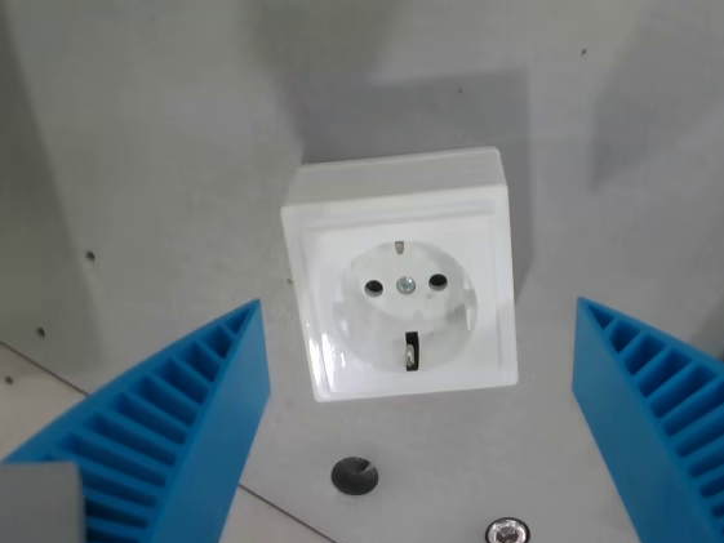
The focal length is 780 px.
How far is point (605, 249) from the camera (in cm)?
26.0
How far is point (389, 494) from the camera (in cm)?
30.3
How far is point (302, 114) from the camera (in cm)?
24.3
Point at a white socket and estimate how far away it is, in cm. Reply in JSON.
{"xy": [400, 239], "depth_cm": 20.8}
